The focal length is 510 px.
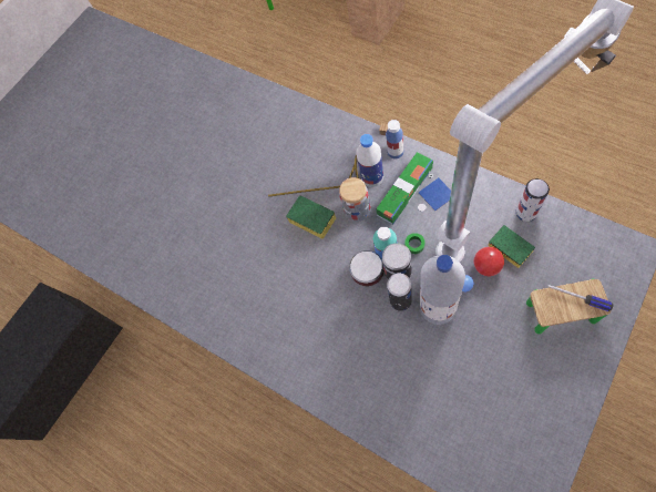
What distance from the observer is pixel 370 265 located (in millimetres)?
1243

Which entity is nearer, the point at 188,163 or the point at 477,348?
the point at 477,348

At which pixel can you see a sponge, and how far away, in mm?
(311, 216), 1314 mm

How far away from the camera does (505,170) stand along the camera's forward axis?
2.217 m

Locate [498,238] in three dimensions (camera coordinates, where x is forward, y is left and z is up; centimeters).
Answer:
(122.4, -41.6, 1.8)

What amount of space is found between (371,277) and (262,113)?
0.623m

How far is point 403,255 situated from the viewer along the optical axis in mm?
1146

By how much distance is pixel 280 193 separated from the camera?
4.569ft

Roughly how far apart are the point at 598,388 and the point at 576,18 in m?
2.101

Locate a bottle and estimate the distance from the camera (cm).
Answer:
(395, 140), 130.1 cm

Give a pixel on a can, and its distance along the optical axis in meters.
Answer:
(532, 200), 1.148 meters

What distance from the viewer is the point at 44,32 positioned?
1.714 metres

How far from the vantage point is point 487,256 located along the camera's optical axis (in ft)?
3.849

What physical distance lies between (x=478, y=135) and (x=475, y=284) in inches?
21.65

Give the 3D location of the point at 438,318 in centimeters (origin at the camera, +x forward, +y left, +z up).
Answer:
(114.4, -25.0, -16.4)

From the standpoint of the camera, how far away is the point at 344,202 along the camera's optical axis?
1.247m

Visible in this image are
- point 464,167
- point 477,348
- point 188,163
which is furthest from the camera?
point 188,163

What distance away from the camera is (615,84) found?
7.512 ft

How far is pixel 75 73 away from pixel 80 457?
143.6cm

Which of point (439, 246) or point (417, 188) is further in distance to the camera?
point (417, 188)

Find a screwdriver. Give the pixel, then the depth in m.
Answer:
(590, 299), 1.065 m
